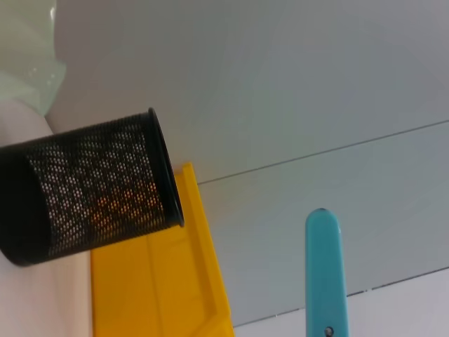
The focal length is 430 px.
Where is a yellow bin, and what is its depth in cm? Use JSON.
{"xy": [158, 287], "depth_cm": 39.2}
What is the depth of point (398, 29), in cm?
42.0
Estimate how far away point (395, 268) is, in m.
0.777
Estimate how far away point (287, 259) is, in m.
0.681
